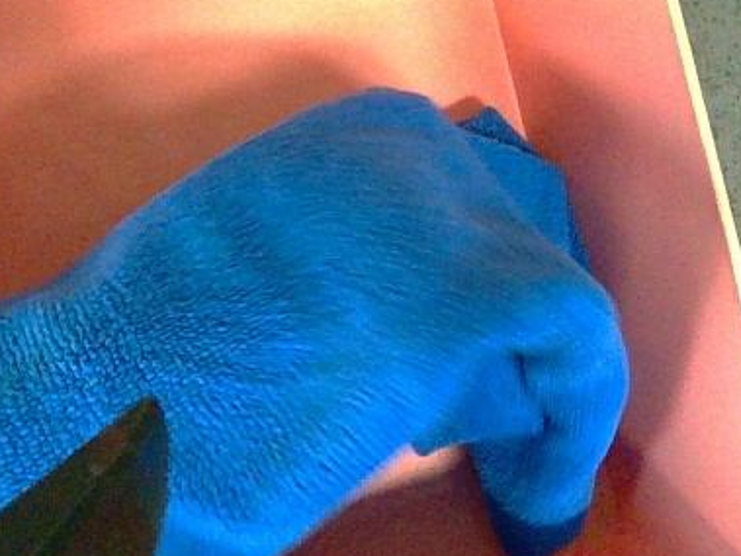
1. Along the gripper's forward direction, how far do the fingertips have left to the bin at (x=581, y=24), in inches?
7.8
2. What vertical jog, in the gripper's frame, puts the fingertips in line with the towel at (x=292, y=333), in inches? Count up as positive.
-1.3
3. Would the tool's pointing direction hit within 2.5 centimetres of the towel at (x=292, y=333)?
No.
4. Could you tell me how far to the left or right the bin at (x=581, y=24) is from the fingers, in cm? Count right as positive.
5.9
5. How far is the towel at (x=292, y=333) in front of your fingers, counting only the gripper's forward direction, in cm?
6.5
